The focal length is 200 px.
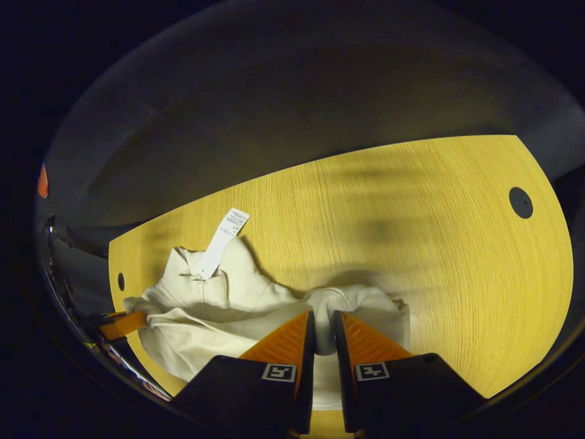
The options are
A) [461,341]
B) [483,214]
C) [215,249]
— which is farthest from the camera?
[215,249]

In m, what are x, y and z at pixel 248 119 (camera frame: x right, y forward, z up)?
(-0.055, 0.192, 0.127)

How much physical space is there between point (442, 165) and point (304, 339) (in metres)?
0.291

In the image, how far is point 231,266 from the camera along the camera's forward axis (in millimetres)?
253

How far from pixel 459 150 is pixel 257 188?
1.089ft

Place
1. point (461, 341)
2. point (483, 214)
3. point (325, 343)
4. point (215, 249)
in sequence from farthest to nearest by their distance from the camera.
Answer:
1. point (215, 249)
2. point (483, 214)
3. point (461, 341)
4. point (325, 343)

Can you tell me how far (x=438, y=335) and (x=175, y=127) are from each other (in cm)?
41.6

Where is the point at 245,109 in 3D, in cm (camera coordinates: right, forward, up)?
(-5.6, 17.5, 13.3)

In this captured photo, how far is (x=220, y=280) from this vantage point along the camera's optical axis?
25.1cm

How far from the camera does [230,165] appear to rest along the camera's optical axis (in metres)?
0.272

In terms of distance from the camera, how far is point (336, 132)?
22.6 centimetres

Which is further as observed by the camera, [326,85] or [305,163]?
[305,163]

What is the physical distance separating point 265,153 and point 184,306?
0.302 metres

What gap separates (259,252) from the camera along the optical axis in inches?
10.14

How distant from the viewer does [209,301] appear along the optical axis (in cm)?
24.6

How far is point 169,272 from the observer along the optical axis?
0.291 meters

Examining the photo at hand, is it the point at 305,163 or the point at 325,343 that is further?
the point at 305,163

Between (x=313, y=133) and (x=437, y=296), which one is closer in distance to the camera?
(x=437, y=296)

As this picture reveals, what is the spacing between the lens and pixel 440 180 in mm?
204

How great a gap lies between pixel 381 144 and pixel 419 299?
0.250 metres

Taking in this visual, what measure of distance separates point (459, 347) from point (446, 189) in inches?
9.72

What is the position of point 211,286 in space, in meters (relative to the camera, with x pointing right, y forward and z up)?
(-0.122, 0.252, -0.108)

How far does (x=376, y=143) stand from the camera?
25.2 cm
